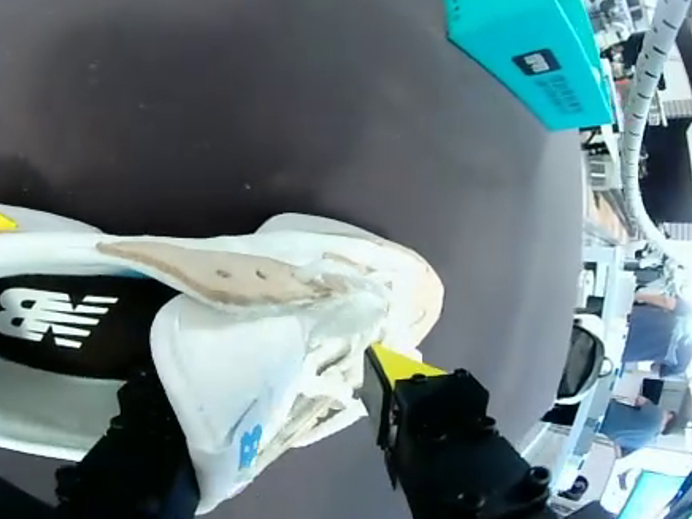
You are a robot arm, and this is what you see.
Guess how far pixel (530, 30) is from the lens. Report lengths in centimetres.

25.5 cm

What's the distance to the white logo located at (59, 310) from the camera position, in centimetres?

9.8 cm

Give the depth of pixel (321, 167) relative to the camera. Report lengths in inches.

8.6 in

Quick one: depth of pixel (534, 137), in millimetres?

459 mm

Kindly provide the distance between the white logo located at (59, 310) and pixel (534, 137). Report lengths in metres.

0.599 m

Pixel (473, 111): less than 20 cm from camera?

No

